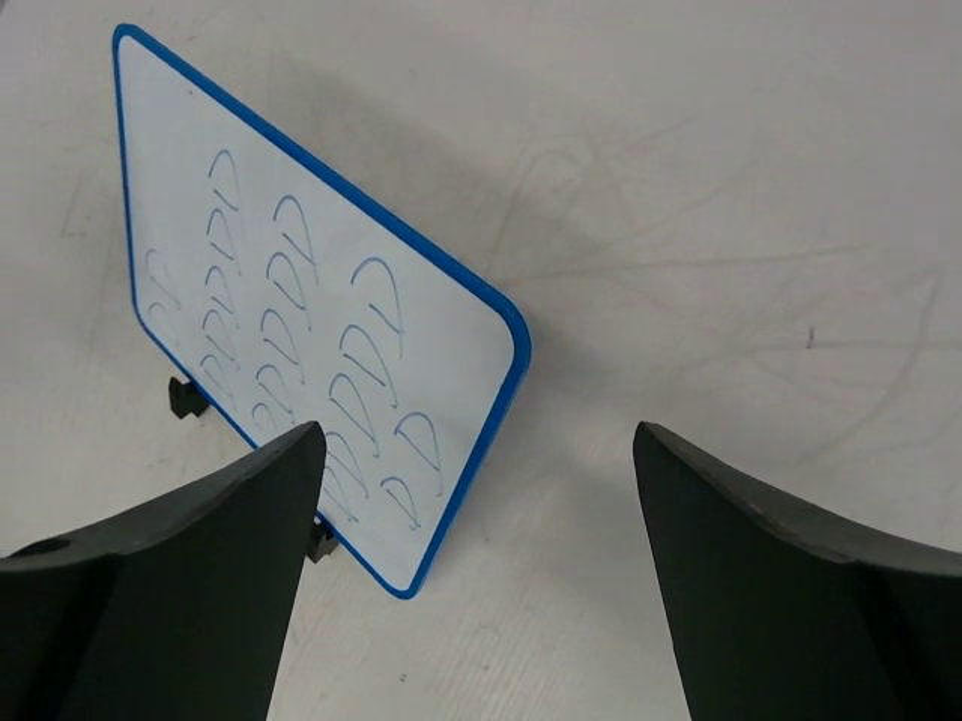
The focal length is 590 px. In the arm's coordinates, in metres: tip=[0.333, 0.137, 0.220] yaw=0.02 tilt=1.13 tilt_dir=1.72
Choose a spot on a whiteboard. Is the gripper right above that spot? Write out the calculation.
Whiteboard: at (286, 292)
Where the gripper would land: (578, 475)
Offset right in the picture ≈ -0.132 m
Offset up in the picture ≈ 0.090 m
Picture right, in the arm's axes = (cos(yaw), sin(yaw)) = (cos(0.02), sin(0.02)) = (1.000, 0.020)
Picture up, in the arm's axes = (-sin(yaw), cos(yaw)) = (-0.020, 1.000)
Move = offset right × picture right + offset up × picture up = -0.132 × (1.000, 0.020) + 0.090 × (-0.020, 1.000) = (-0.134, 0.087) m
New position = tip + move = (0.333, 0.137) + (-0.134, 0.087) = (0.199, 0.224) m
Distance to move = √((-0.134)² + 0.087²) = 0.160 m
Lined up (within 0.02 m)? 0.160 ≥ 0.02, so no
